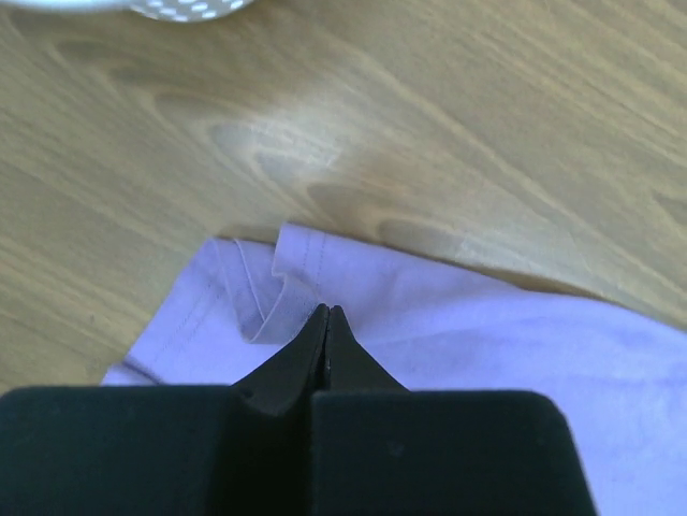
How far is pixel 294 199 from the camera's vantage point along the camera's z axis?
19.0 centimetres

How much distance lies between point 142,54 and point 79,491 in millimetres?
197

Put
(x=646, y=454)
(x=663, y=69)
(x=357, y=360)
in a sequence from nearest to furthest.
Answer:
(x=357, y=360) < (x=663, y=69) < (x=646, y=454)

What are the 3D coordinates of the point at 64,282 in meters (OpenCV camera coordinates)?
(-0.133, 0.009, 0.196)

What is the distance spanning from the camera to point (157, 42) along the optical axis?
179 millimetres

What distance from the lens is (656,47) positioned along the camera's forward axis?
0.180 metres

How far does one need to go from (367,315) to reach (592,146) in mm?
127

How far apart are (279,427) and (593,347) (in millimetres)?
203

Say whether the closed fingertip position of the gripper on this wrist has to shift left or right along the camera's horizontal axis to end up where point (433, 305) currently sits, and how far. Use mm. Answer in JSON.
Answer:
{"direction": "right", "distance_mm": 47}

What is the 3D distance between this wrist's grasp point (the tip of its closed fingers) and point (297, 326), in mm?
52

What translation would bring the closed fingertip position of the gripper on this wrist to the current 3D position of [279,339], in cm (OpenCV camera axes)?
(-2.5, 1.8, 5.2)

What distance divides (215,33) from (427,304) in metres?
0.152

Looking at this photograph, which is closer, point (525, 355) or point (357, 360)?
point (357, 360)

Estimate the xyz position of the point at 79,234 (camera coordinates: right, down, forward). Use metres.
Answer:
(-0.123, -0.013, 0.193)

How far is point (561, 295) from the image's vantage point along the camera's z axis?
199 millimetres

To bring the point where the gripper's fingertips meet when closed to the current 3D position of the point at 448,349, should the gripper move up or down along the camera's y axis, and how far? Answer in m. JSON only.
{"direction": "down", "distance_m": 0.023}

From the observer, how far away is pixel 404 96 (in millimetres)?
183

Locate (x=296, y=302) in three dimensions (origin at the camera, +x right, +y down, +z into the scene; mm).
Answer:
(-23, 18, 194)

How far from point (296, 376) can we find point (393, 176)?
12.4 centimetres

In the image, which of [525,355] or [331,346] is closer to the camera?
[331,346]

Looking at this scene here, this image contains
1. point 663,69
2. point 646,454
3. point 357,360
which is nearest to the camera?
point 357,360

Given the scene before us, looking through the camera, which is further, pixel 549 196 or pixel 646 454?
pixel 646 454

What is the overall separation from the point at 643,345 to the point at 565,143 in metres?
0.105

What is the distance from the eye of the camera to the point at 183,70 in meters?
0.181

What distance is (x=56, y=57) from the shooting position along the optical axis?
0.179m

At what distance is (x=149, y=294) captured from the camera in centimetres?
19.7

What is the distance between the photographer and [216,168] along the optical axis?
0.188 m
